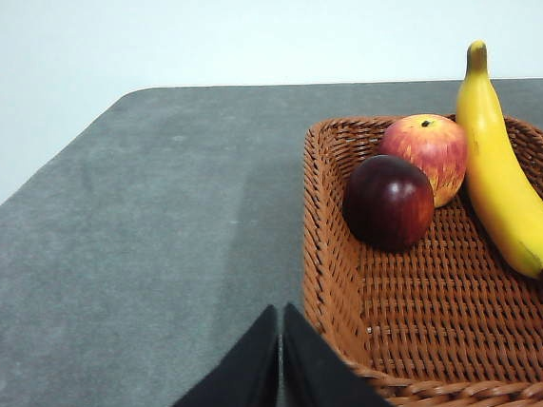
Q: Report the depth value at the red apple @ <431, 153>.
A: The red apple @ <431, 153> sits about 32.0cm away.
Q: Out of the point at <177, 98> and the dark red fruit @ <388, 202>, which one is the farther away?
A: The point at <177, 98>, by depth.
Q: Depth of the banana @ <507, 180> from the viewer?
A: Its depth is about 31.2cm.
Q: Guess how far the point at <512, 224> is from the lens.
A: 28.3cm, roughly.
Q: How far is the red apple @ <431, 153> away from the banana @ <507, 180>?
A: That's roughly 5.7cm.
